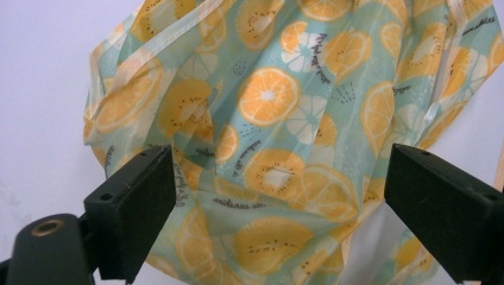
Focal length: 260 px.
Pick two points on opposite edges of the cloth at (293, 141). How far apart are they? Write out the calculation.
Physical size ≈ 22.7 cm
Edges: (86, 141), (433, 141)
Size in pixels = 433 - 86 = 347 px
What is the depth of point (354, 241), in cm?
17.7
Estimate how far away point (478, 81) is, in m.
0.163
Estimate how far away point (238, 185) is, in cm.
19.3
